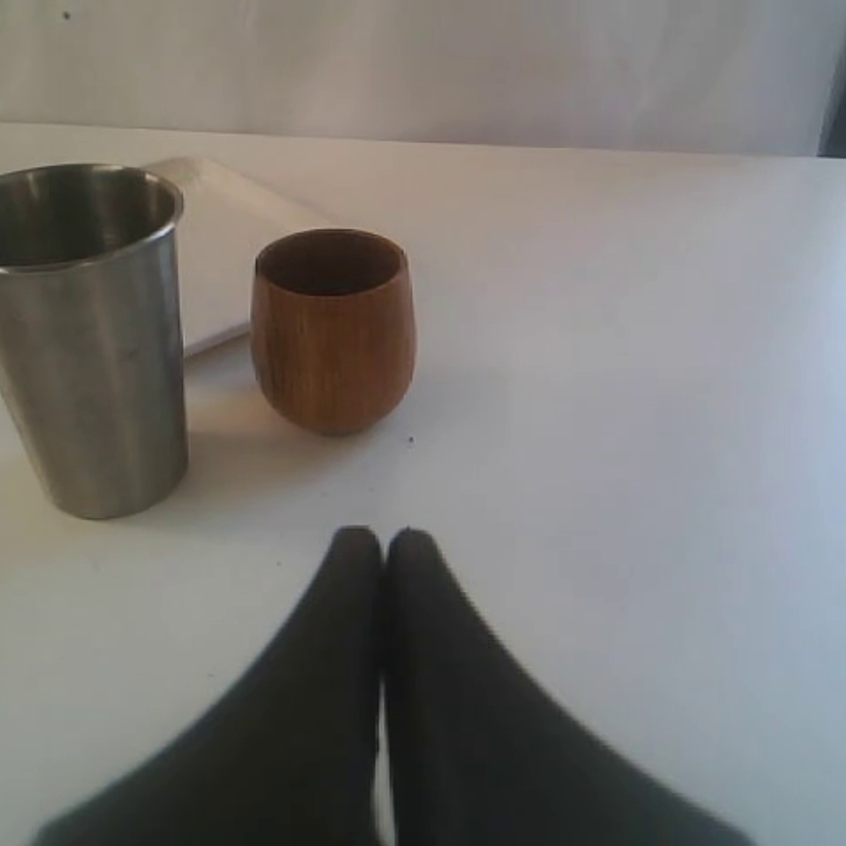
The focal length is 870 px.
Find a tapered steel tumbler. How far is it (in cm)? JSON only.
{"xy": [76, 333], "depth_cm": 29.1}
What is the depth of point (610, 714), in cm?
27.8
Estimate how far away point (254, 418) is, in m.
0.410
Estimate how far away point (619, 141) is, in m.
0.686
